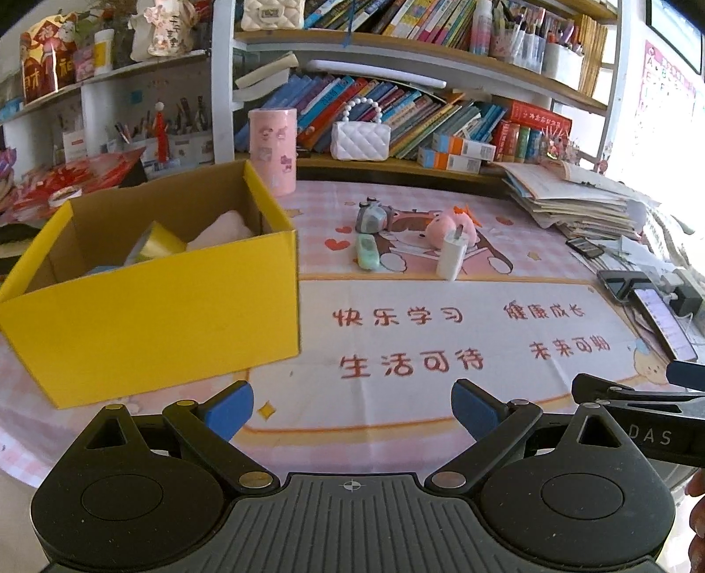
**Give a pixel on a pink cartoon-printed desk, and its distance along the optical axis in cm.**
441,335, 32.1 cm

**How far is the spot at 601,227 to the spot at 83,287? Measure in cm.**
Estimated: 83.3 cm.

**Guess how far the spot at 229,183 is from the lens. Measure in cm.**
It's 35.8 cm away.

**Locate a yellow cardboard box with one point.**
168,309

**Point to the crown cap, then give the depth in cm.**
I don't see any crown cap in this image.

